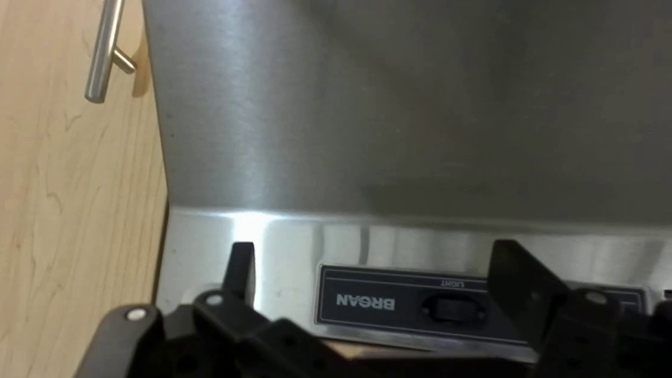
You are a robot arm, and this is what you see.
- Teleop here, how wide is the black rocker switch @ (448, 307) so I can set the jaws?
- 1.4 cm
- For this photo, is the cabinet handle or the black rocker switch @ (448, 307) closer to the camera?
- The black rocker switch
